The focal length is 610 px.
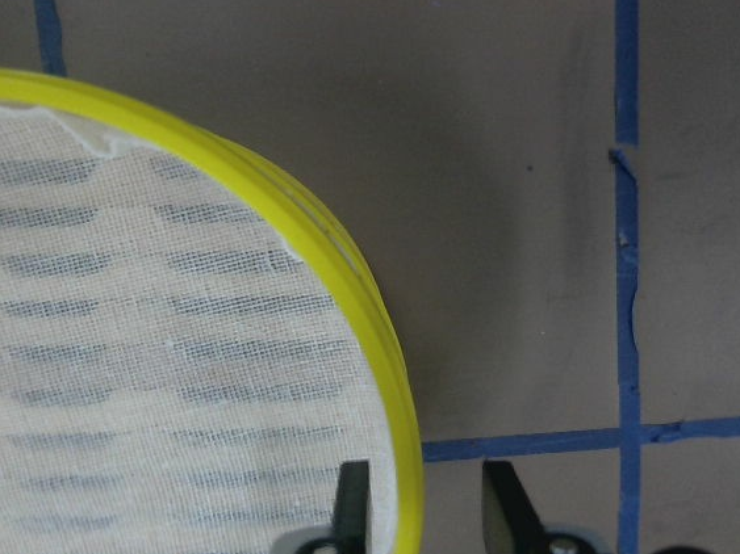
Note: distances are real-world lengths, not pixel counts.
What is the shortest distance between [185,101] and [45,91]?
0.117m

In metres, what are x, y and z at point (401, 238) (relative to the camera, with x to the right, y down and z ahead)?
(0.014, -0.017, 0.268)

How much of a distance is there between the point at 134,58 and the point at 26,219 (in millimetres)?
109

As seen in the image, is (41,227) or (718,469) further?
(718,469)

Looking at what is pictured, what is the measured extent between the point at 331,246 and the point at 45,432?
113mm

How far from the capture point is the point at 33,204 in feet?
0.579

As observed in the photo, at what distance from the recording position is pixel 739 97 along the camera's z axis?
26.2cm

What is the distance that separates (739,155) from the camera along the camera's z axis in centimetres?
26.5

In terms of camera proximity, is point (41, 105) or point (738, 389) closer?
point (41, 105)

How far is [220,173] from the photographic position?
0.473 ft

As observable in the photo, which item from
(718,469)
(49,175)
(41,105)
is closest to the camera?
(41,105)

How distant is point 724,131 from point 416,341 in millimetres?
163

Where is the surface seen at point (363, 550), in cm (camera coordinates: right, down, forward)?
(-0.1, 5.4, 12.0)

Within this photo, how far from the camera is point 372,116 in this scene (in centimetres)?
26.1

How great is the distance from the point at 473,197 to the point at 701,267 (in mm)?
108

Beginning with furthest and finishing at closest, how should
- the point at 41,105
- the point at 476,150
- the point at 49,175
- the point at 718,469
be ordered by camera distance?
the point at 718,469 > the point at 476,150 > the point at 49,175 > the point at 41,105

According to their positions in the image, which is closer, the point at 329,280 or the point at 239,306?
the point at 329,280

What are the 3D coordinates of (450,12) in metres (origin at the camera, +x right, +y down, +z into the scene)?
(0.033, -0.111, 0.255)

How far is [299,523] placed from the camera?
193 mm

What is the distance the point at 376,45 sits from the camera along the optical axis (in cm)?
25.7

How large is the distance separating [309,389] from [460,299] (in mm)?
107

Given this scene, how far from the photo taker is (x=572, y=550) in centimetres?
11.0

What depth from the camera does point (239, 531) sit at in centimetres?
19.4
